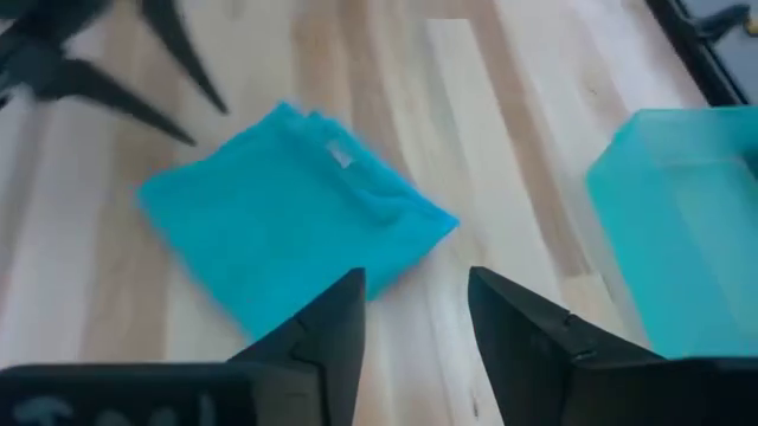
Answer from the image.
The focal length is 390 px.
quick one: does the small white tag have to move left or right to line up with the gripper?
A: left B: right

B: right

If the small white tag at <340, 155> had to go to where the teal towel at <290, 211> is, what would the move be in the camera's left/right, up/down and forward/back directions?
A: 32mm to the left, 42mm down, 22mm back B: 32mm to the right, 42mm down, 22mm back C: 32mm to the left, 42mm up, 22mm back D: 32mm to the right, 42mm up, 22mm back

A: 32mm to the left, 42mm down, 22mm back

